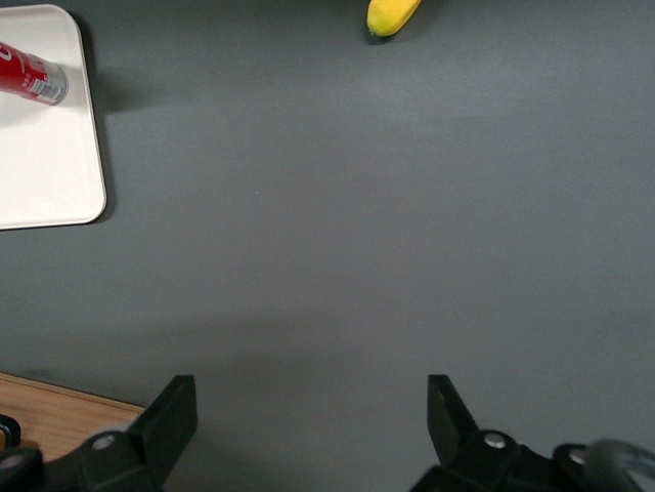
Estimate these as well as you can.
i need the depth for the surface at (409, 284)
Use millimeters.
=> 521mm
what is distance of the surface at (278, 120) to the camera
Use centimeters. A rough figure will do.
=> 49cm
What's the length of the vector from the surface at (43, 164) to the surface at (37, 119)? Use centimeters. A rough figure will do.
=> 6cm
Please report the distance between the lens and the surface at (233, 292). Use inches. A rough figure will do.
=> 21in
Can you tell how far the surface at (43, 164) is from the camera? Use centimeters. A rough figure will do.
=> 50cm
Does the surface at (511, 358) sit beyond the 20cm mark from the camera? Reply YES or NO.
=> YES
